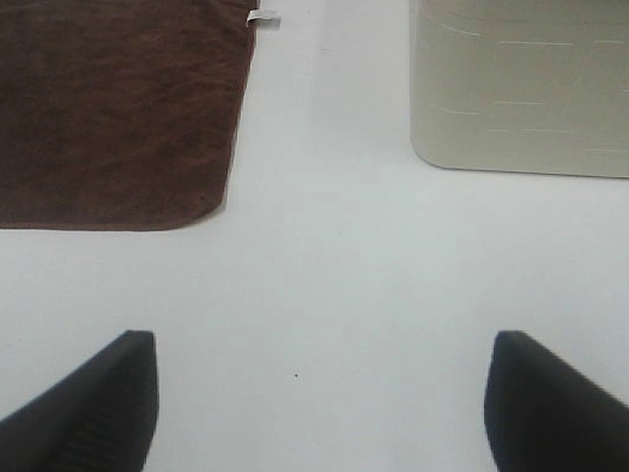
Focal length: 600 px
The small white tag located at 256,16 has a depth from the camera of 51.2 centimeters.
The range from the camera to point 261,318 is 37.7 centimeters.
The beige plastic bin located at 550,86 appears at a camera distance of 35.0 centimeters.
Judging by eye, point 356,76 is 48.6 centimeters from the camera.
Measured from the camera, point 315,416 is 34.3 centimeters away.
Point 54,309 has a depth from the camera of 38.8 centimeters.
From the lens, point 270,129 is about 45.7 centimeters away.
